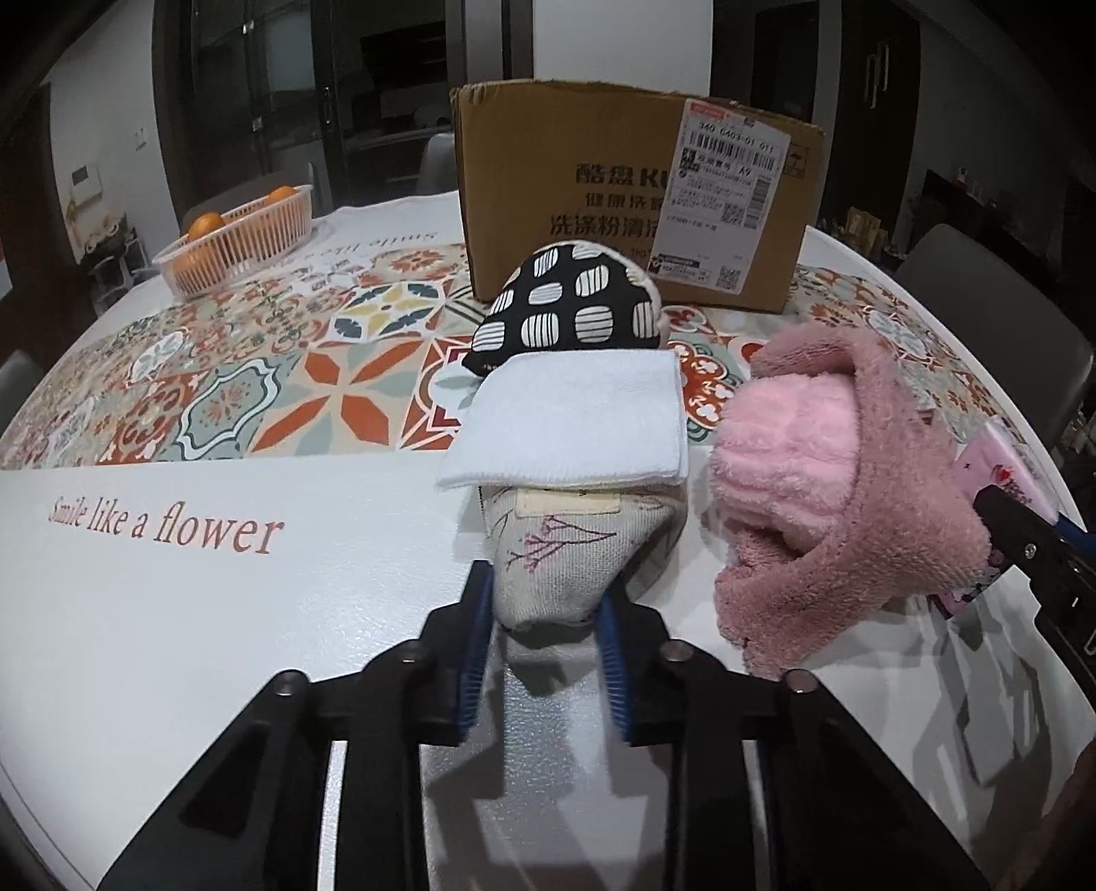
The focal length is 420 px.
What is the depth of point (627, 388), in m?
0.13
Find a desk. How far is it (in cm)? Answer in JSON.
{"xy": [205, 617], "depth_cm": 12.0}
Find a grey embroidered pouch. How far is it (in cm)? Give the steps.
Position in the image: (568, 556)
Edge pixels: (583, 492), (584, 621)
Size in pixels = √((584 − 583)² + (621 − 492)²) = 129 px
True size ≈ 3.4 cm
Distance from the camera = focal length × true size ÷ size in pixels = 420 × 3.4 ÷ 129 = 11.1 cm
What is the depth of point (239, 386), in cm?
22.1
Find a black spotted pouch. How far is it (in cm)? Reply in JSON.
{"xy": [568, 312], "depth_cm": 17.9}
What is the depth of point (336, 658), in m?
0.12
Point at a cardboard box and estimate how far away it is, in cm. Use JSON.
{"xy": [616, 205], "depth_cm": 21.4}
